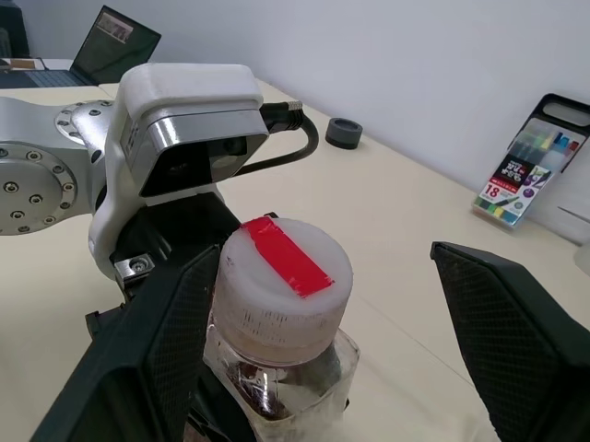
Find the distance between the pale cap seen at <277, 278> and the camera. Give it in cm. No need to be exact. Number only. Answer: 10
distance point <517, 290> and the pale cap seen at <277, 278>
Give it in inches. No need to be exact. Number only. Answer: 2
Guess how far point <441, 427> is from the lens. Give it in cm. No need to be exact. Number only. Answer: 26
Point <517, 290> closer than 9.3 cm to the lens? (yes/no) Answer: Yes.
